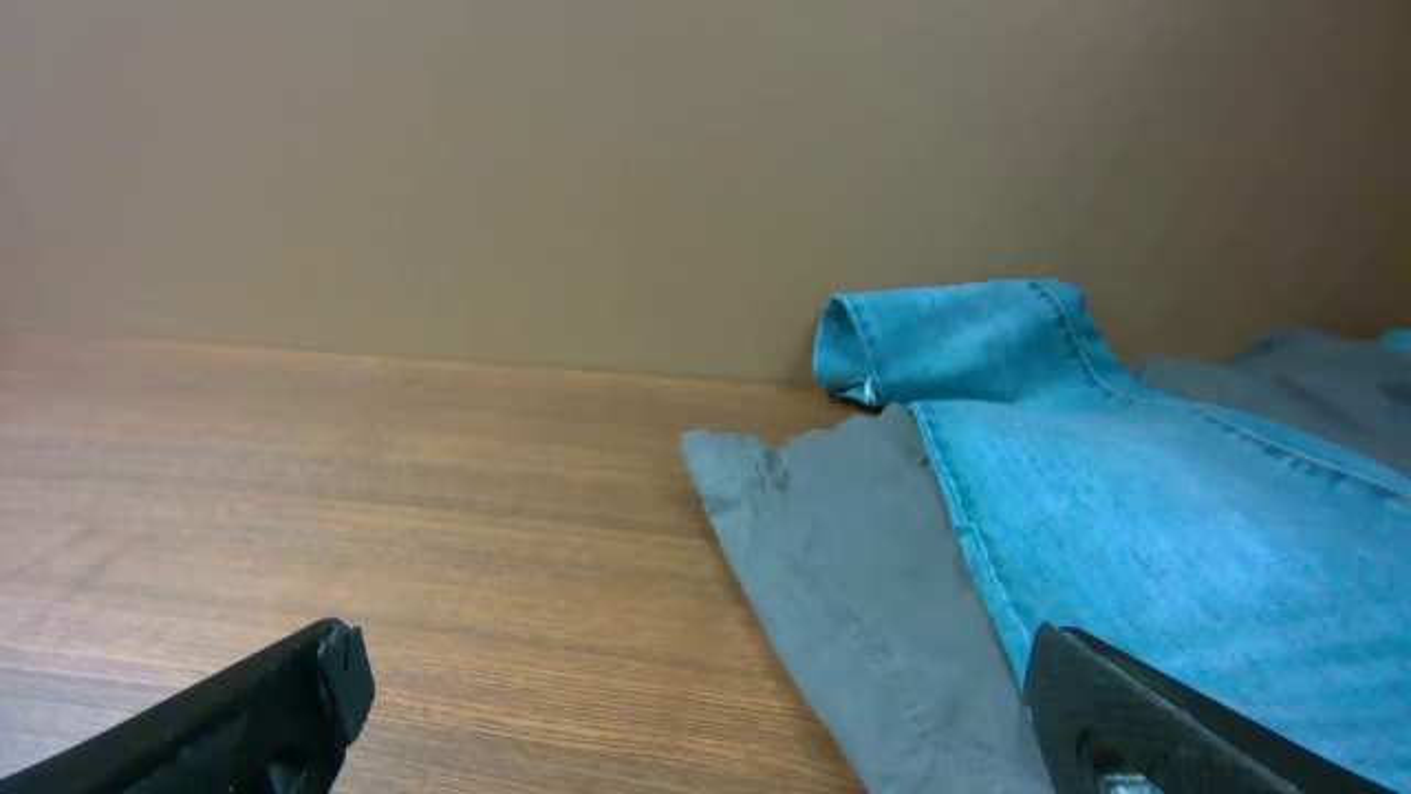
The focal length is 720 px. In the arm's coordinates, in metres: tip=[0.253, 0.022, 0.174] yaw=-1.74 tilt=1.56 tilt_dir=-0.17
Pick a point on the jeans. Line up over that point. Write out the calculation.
Jeans: pixel (1169, 508)
Going straight down, the gripper lands: below the picture
Error right in the picture ≈ 0.251 m
Error up in the picture ≈ 0.244 m
Picture right, in the arm's axes = (cos(yaw), sin(yaw)) = (cos(-1.74), sin(-1.74)) = (-0.168, -0.986)
Picture up, in the arm's axes = (-sin(yaw), cos(yaw)) = (0.986, -0.168)
Move = error right · picture right + error up · picture up = 0.251 · (-0.168, -0.986) + 0.244 · (0.986, -0.168) = (0.198, -0.288) m
Goal = tip + move = (0.253, 0.022) + (0.198, -0.288) = (0.451, -0.266) m
Distance to move = √(0.198² + (-0.288)²) = 0.349 m
Already lined up (within 0.02 m)? 0.349 ≥ 0.02, so no
